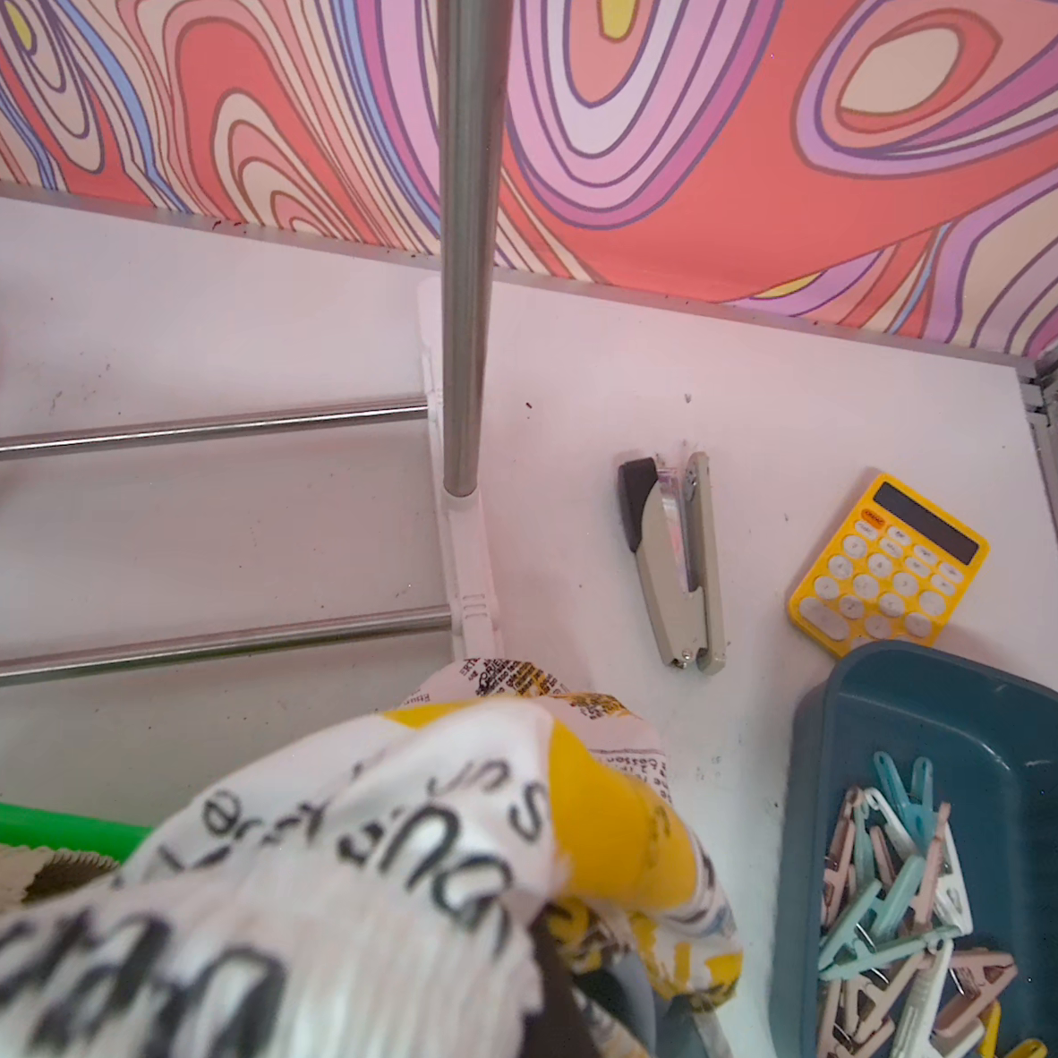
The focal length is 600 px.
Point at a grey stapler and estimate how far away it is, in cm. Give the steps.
Location: (663, 499)
Endpoints: (662, 464), (681, 667)
Size in the image = √((681 - 662)² + (667 - 464)²) = 204 px
True size ≈ 14.2 cm
Depth = focal length · true size / size in the image = 600 · 14.2 / 204 = 41.8 cm
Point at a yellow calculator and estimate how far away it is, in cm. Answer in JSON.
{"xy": [890, 578], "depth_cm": 43.6}
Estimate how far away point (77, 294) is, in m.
0.554
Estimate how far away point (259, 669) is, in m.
0.413
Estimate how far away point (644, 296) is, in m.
0.574
